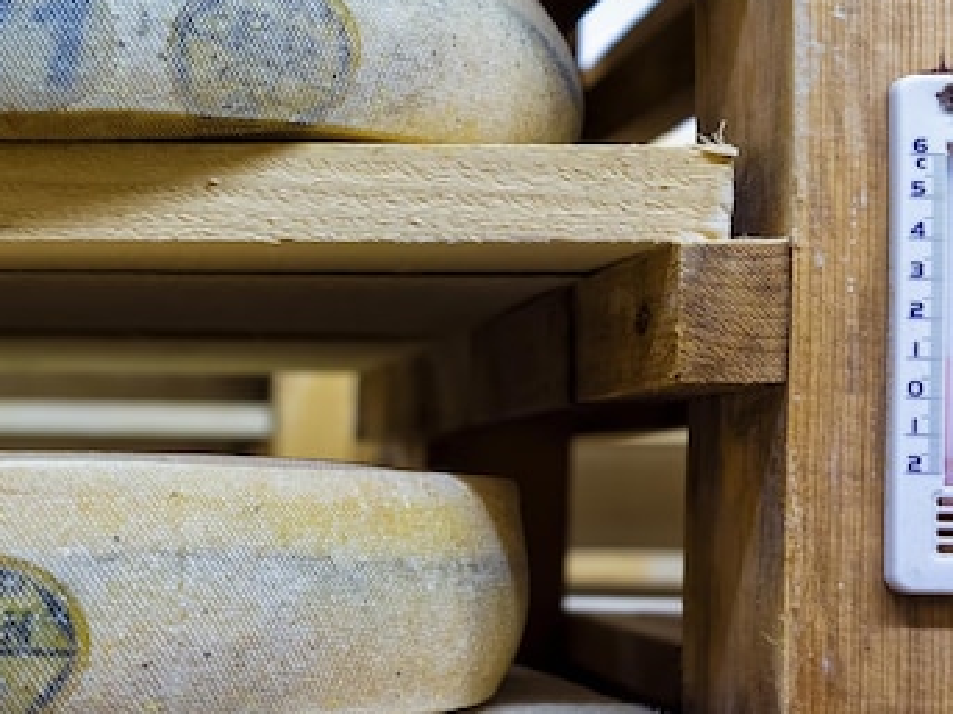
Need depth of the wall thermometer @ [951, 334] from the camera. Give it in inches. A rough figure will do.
55 inches

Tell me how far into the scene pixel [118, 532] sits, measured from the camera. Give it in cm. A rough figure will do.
136 centimeters

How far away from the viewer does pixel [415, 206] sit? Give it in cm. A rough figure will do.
142 centimeters

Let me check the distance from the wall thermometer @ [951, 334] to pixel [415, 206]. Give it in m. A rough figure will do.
0.21 meters

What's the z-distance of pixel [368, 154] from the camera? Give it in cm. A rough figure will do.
142 centimeters

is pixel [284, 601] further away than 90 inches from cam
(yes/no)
no

